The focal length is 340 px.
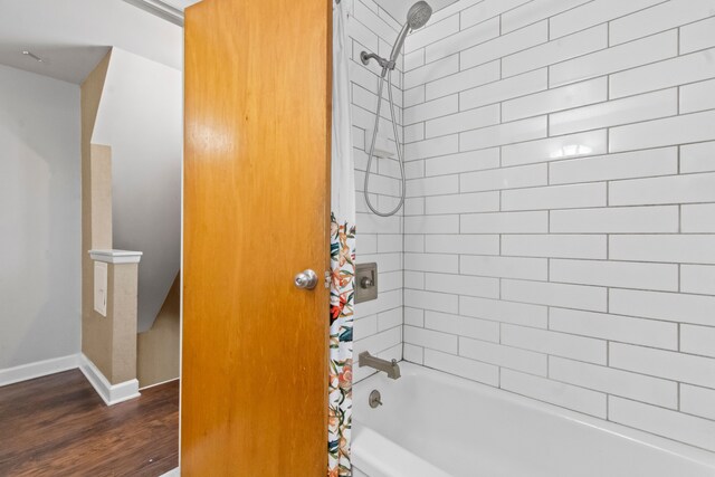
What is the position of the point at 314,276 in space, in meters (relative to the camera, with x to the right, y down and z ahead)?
(-0.13, 0.11, 1.00)

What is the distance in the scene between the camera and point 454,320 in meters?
1.60

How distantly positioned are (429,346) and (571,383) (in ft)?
1.97

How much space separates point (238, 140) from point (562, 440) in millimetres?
1596

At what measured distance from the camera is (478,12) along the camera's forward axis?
1501 mm

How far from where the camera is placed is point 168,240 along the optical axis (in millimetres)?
3109

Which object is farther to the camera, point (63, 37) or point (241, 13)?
point (63, 37)

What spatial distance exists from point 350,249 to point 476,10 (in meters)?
1.25

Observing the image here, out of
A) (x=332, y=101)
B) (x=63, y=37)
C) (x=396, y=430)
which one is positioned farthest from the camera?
(x=63, y=37)

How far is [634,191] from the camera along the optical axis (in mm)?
1154

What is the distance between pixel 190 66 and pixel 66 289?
2.80m

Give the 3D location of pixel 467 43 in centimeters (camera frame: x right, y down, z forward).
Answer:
(49, -88, 153)

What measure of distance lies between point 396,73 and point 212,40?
86 centimetres

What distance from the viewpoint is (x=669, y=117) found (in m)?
1.09

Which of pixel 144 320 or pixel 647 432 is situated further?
pixel 144 320

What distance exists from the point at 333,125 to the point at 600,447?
1.40 m

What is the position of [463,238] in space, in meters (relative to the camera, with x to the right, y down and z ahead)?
(0.48, 0.00, 1.56)

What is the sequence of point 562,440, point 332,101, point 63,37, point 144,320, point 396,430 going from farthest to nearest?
1. point 144,320
2. point 63,37
3. point 396,430
4. point 562,440
5. point 332,101

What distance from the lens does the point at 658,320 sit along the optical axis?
1.12m

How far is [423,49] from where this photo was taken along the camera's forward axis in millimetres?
1686

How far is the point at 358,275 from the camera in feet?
4.83

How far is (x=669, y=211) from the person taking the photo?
110cm

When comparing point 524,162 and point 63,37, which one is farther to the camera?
point 63,37
